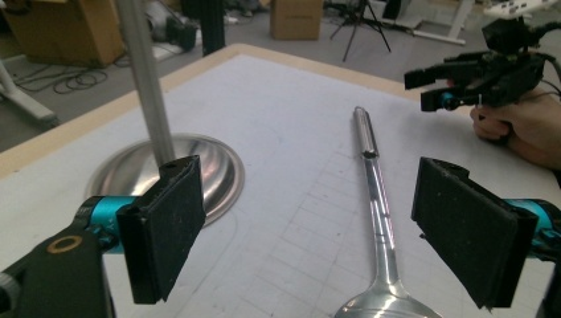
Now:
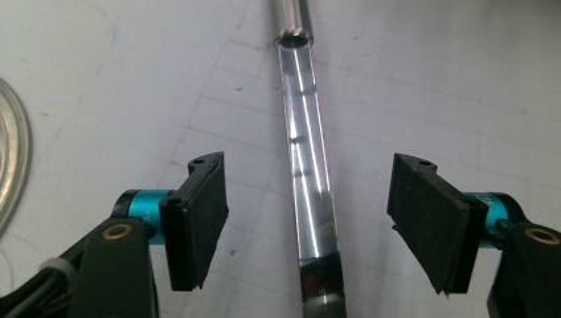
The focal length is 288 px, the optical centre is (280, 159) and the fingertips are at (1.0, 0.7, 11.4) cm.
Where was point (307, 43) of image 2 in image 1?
[376, 157]
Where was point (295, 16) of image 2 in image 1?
[370, 144]
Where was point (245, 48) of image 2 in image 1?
[343, 156]
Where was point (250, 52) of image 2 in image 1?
[346, 159]
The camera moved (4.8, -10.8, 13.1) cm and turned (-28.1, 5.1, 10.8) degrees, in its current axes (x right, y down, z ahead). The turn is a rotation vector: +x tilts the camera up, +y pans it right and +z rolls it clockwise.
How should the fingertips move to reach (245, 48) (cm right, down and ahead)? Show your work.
In image 1: (343, 156)
Lens distortion: small
Without the rotation = (343, 156) rotated by (28.1, -5.1, -10.8) degrees = (307, -8)
Shift in x = 307 − 245 = 62 px
Pixels from centre = 307 − 280 = 27 px
Depth = (focal length × move right − pixels from centre × move ahead) / shift = (288 × 4.8 − 27 × 13.1) / 62 = (1382.4 − 353.7) / 62 = 1028.7 / 62 = 16.6 cm
Right of the camera = (x − centre x) × depth / focal length = (245 − 280) × 16.6 / 288 = -2.0 cm
Down from the camera = (y − centre y) × depth / focal length = (48 − 159) × 16.6 / 288 = -6.4 cm
From the fingertips = (right, down, depth) − fingertips = (-2.0, -6.4, 16.6) − (1.0, 0.7, 11.4) = (-3.0, -7.1, 5.2) cm
Is that point where the fingertips would close? no
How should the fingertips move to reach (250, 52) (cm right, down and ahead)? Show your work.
In image 1: (346, 159)
Lens distortion: small
Without the rotation = (346, 159) rotated by (28.1, -5.1, -10.8) degrees = (311, -5)
Shift in x = 311 − 250 = 61 px
Pixels from centre = 311 − 280 = 31 px
Depth = (focal length × move right − pixels from centre × move ahead) / shift = (288 × 4.8 − 31 × 13.1) / 61 = (1382.4 − 406.1) / 61 = 976.3 / 61 = 16.0 cm
Right of the camera = (x − centre x) × depth / focal length = (250 − 280) × 16.0 / 288 = -1.7 cm
Down from the camera = (y − centre y) × depth / focal length = (52 − 159) × 16.0 / 288 = -5.9 cm
From the fingertips = (right, down, depth) − fingertips = (-1.7, -5.9, 16.0) − (1.0, 0.7, 11.4) = (-2.7, -6.6, 4.6) cm
Is that point where the fingertips would close? no
